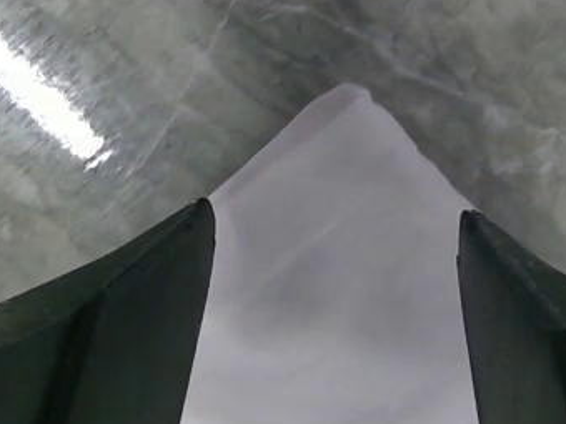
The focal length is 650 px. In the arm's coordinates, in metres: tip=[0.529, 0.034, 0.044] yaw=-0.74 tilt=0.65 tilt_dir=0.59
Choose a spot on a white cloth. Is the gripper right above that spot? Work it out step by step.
White cloth: at (332, 416)
Going straight down, the gripper lands at: (322, 190)
Offset right in the image ≈ 0.003 m
Offset up in the image ≈ -0.072 m
Image right, in the arm's axes = (cos(yaw), sin(yaw)) = (cos(-0.74), sin(-0.74)) = (0.738, -0.674)
Image up, in the arm's axes = (-sin(yaw), cos(yaw)) = (0.674, 0.738)
Move = offset right * image right + offset up * image up = 0.003 * (0.738, -0.674) + (-0.072) * (0.674, 0.738) = (-0.046, -0.055) m
Target = tip + move = (0.529, 0.034) + (-0.046, -0.055) = (0.483, -0.021) m
Distance to move = sqrt((-0.046)^2 + (-0.055)^2) = 0.072 m
Lined up (within 0.02 m)? 0.072 >= 0.02, so no
